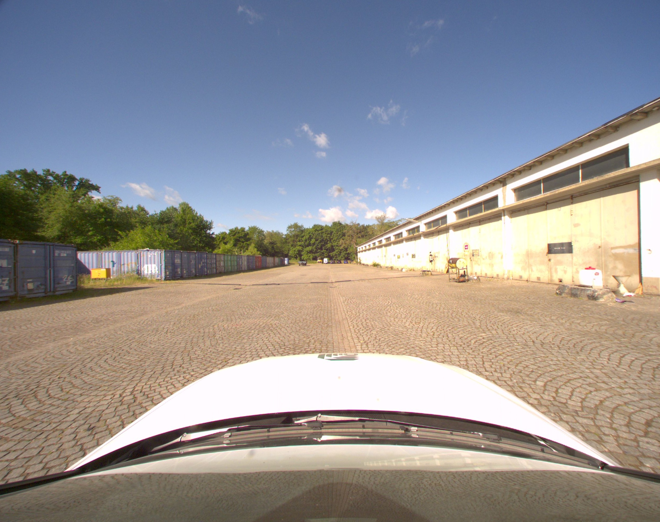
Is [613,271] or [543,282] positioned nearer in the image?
[613,271]

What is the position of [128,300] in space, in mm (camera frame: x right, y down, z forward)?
(-9037, 1752, 10815)

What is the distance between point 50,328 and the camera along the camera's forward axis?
637 cm

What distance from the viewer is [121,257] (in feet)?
66.0

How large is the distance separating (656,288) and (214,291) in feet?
58.6

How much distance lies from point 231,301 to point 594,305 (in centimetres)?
1126

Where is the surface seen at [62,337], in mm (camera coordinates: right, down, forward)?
(-6185, 1744, 5601)

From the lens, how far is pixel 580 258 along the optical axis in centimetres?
971

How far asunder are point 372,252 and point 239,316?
4972cm

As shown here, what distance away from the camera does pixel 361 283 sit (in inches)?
617

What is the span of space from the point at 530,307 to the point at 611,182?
6201 mm

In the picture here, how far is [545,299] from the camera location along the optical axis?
291 inches

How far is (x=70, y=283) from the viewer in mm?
12755

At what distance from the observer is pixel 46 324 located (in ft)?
22.2

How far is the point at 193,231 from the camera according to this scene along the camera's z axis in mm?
60206

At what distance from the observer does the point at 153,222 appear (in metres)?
51.1

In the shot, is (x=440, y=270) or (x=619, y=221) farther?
(x=440, y=270)

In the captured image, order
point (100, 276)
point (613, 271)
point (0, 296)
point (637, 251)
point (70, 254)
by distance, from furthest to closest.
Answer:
point (100, 276) > point (70, 254) > point (0, 296) > point (613, 271) > point (637, 251)

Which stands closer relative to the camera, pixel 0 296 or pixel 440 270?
pixel 0 296

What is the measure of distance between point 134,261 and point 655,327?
89.0 feet

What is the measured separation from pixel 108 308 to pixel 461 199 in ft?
67.0

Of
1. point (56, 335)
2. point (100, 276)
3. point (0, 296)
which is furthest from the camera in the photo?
point (100, 276)

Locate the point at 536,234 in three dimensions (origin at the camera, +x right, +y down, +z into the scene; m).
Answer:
(9.58, -1.17, 11.70)
